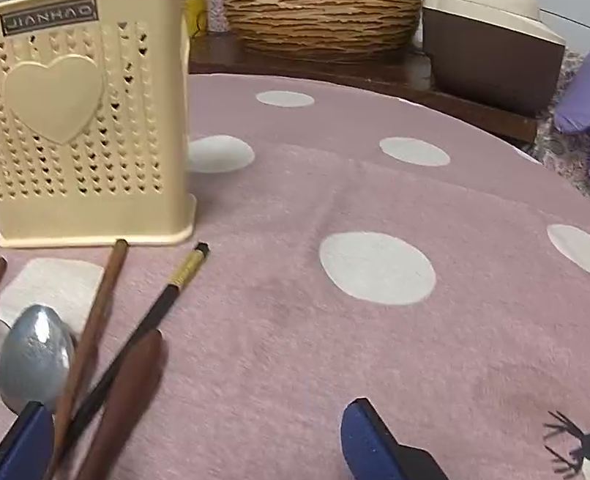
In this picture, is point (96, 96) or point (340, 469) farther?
point (96, 96)

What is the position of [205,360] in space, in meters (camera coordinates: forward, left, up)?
(0.190, 0.039, -0.053)

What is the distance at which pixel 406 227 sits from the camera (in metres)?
0.299

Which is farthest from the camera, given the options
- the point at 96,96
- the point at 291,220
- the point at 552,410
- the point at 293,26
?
the point at 293,26

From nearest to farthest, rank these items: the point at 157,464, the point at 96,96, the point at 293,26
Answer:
1. the point at 157,464
2. the point at 96,96
3. the point at 293,26

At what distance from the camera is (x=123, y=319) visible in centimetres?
20.6

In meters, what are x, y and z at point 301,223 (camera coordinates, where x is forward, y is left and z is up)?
(0.289, -0.004, 0.011)

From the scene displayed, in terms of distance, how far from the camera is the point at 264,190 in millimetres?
323

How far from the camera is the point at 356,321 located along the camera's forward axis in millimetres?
220

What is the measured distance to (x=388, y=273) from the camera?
0.838ft

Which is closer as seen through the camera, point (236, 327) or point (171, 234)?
point (236, 327)

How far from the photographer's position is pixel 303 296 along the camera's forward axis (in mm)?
232

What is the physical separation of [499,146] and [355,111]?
0.171 metres

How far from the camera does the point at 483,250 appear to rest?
285mm

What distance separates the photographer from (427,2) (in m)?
0.594

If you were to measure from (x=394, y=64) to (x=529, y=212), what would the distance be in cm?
52.8

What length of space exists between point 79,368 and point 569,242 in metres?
0.347

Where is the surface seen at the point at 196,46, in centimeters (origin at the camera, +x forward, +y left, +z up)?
(85.5, 18.4, 40.2)

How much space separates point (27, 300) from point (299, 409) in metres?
0.154

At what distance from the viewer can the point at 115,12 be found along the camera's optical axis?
7.19 inches

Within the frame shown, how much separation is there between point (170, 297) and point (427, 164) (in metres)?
0.272

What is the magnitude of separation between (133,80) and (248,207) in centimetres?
12.3

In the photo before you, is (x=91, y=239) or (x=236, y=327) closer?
(x=236, y=327)
